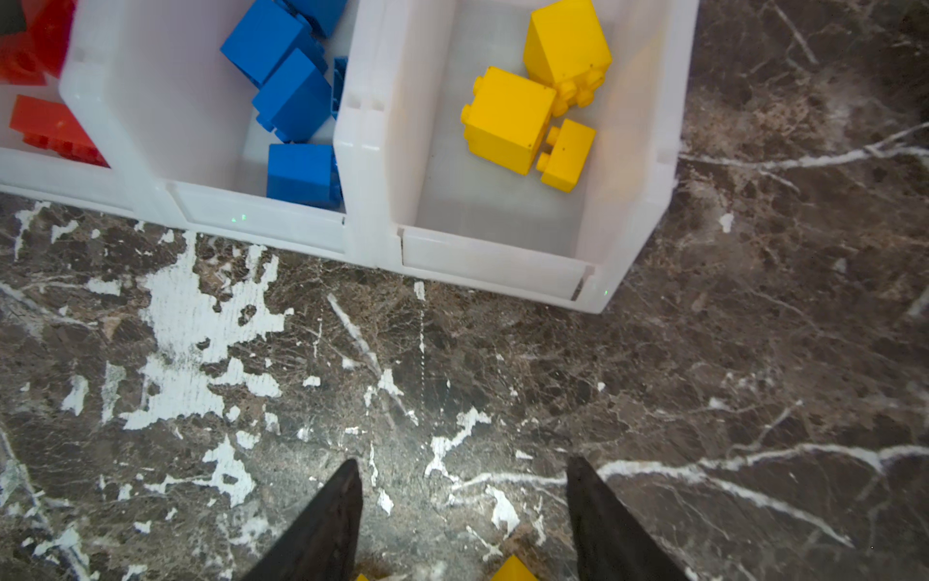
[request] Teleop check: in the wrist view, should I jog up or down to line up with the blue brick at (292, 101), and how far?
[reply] 3.7 in up
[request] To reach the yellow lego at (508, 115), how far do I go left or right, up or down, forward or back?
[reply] 1.0 in right, 3.4 in up, 5.0 in forward
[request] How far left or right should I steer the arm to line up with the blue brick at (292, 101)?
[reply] 3.6 in left
